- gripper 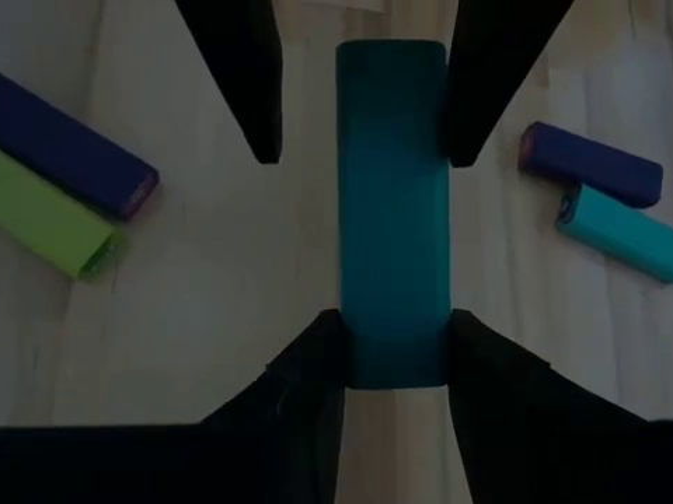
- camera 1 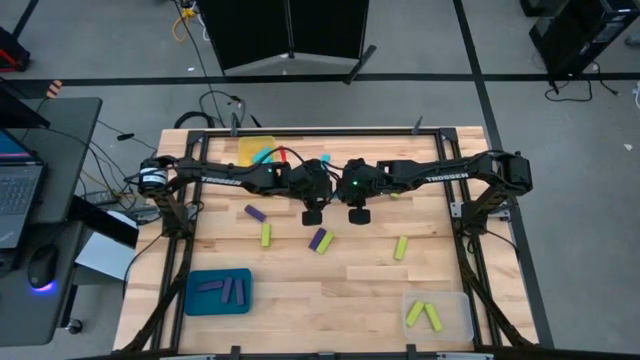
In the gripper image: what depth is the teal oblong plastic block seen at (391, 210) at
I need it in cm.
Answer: 9.5 centimeters
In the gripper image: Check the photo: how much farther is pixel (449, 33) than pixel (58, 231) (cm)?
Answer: 6.7 centimeters
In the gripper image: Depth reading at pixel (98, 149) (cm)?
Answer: 18.5 centimeters
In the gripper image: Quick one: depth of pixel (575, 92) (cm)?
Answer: 25.2 centimeters
